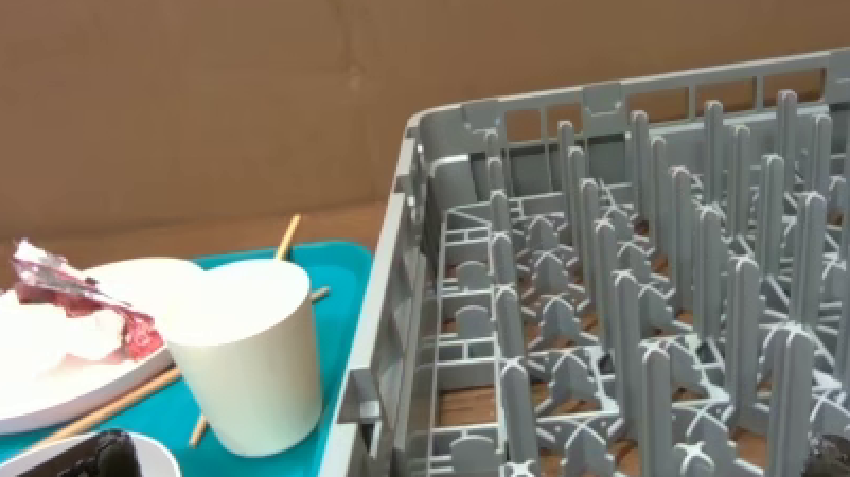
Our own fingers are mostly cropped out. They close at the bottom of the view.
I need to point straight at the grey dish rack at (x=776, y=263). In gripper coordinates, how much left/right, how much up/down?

Right 18.5 cm and down 12.6 cm

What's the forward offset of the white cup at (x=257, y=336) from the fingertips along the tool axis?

19.5 cm

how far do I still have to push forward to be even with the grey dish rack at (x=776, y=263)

29.5 cm

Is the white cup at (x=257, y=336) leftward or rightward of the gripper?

Left

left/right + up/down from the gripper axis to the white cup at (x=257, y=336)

Left 9.8 cm and down 11.1 cm

